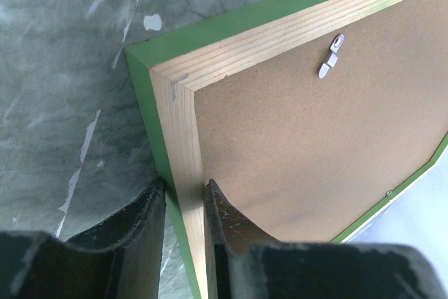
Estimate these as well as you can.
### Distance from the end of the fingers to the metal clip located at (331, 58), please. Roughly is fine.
0.10 m away.

